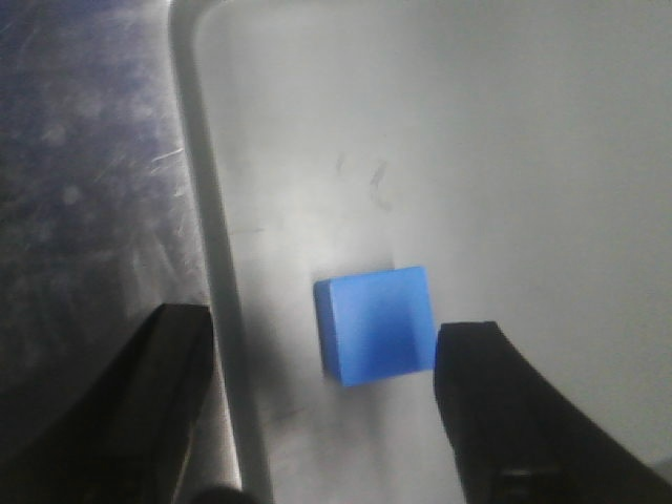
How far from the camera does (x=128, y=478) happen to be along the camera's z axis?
0.075m

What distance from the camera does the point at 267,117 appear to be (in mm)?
216

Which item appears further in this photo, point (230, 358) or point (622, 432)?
point (622, 432)

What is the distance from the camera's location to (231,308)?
206 mm

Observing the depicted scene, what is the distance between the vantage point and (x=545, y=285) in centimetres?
23.5

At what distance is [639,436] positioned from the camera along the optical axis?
23.1cm

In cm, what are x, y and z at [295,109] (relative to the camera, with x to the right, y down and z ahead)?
(-1.3, -5.0, 21.9)

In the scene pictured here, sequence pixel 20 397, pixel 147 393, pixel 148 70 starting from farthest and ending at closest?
pixel 148 70 → pixel 20 397 → pixel 147 393

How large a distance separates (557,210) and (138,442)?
21.3cm

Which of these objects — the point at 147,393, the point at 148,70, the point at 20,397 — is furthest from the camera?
the point at 148,70

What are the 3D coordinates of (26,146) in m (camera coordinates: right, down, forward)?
(-0.116, -0.031, 0.201)

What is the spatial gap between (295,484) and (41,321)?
0.114 meters

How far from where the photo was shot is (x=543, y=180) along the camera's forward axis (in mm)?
240

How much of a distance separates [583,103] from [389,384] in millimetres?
161

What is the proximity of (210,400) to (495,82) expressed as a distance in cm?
18.5

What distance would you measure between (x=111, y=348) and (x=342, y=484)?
104mm

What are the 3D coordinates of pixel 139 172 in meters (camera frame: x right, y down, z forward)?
(-0.075, -0.022, 0.208)

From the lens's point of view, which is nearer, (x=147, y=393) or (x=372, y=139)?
(x=147, y=393)

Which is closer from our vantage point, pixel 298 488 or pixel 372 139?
pixel 298 488

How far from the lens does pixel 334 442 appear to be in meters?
0.207

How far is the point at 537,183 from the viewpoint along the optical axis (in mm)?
239

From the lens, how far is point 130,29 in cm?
21.5
